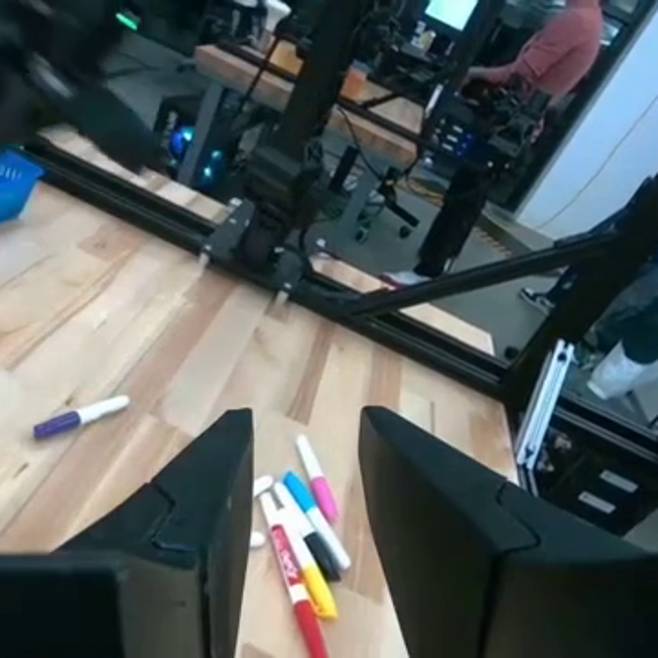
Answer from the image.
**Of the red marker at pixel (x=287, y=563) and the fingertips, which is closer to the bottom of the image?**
the red marker at pixel (x=287, y=563)

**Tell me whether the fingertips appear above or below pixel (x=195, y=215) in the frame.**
below

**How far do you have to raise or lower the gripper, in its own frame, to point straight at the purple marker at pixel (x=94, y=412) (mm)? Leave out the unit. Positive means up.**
-158

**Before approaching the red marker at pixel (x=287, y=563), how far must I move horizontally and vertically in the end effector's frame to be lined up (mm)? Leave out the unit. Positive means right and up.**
(10, -238)

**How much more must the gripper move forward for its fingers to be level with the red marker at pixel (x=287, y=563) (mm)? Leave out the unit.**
239

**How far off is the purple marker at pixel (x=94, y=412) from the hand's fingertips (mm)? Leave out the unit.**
378

